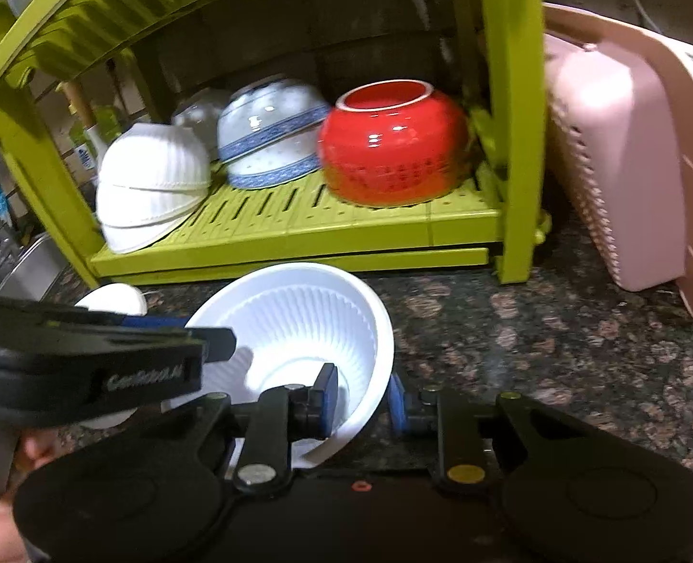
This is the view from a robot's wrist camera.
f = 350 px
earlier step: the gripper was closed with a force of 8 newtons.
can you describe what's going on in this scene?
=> a black gripper is at a white ribbed bowl on a dark speckled counter. behind it, a green rack holds upside-down white, blue-patterned and red bowls, and there's something pink with small holes off to the right.
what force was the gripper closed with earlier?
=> it was closed with a force of 8 newtons.
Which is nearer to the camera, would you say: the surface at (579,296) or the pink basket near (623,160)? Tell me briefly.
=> Looks like the pink basket near (623,160).
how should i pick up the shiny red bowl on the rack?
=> grip it firmly but gently around its sides, since the glossy surface could be slippery, and lift it clear of the rack before moving it away.
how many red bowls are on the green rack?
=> just one
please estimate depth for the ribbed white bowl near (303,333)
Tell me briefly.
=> Depth: 187 mm.
